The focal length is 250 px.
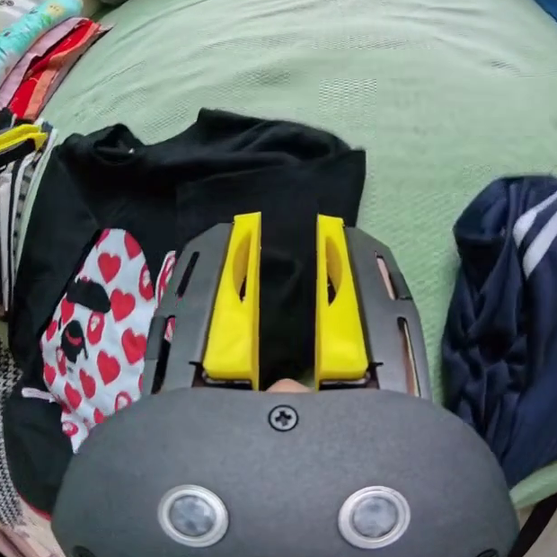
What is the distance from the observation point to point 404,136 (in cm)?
20.5

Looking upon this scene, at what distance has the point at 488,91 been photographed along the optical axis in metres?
0.191

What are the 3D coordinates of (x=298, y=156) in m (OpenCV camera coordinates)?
(0.019, -0.115, 0.219)

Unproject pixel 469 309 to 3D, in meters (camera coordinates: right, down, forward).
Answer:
(0.138, 0.029, 0.153)

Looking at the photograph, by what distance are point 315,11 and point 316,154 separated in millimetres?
386

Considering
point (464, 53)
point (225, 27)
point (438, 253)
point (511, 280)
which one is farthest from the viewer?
point (225, 27)

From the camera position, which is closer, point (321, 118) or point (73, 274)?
point (321, 118)

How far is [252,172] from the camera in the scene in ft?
0.726

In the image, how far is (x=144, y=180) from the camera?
25.1 cm

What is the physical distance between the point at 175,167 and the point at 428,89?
31.0 centimetres

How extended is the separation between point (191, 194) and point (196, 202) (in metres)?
0.010

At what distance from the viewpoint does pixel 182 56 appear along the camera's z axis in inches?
12.24

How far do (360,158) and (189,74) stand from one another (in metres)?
0.318

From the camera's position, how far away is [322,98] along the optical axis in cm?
23.5

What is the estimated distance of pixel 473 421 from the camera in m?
0.143

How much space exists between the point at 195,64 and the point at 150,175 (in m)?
0.234

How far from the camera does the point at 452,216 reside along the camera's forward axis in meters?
0.185

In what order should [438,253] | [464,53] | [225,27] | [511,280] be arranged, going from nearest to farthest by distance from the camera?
[511,280]
[438,253]
[464,53]
[225,27]

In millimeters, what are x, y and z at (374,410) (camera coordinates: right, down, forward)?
(21, 30, 51)

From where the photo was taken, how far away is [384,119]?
0.213 m

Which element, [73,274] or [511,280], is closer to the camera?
[511,280]

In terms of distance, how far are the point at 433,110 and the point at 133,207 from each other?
14.47 inches
